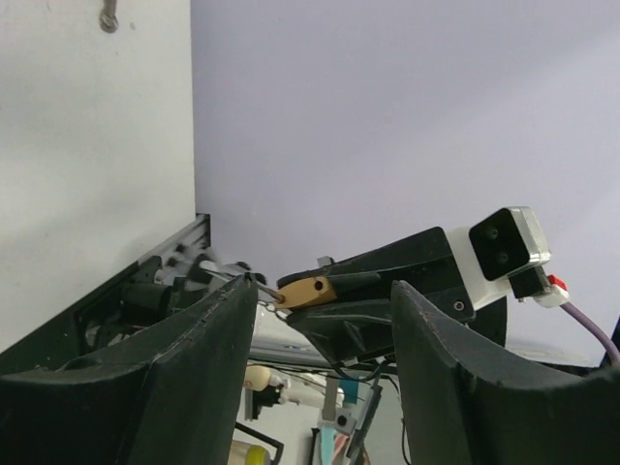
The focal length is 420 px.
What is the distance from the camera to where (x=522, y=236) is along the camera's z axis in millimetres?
260

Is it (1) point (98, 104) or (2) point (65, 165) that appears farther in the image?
(1) point (98, 104)

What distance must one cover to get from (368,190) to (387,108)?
158 mm

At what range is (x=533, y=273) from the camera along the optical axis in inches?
10.34

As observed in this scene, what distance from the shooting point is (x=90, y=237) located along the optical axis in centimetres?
52.5

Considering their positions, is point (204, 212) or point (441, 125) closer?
point (441, 125)

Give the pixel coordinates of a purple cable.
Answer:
(600, 332)

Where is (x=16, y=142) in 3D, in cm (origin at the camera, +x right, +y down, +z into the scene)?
(-27.1, -8.3, 40.3)

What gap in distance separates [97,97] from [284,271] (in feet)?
1.63

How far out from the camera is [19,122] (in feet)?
1.32

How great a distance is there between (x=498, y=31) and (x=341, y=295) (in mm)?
668

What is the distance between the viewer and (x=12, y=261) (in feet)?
1.35

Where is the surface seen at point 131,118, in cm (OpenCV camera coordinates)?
(-23.9, -15.3, 57.8)

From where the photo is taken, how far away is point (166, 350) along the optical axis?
0.08 m

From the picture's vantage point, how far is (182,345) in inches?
3.39

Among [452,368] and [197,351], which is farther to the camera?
[197,351]

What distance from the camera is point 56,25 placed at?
43.4cm

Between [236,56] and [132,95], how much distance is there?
0.26 m
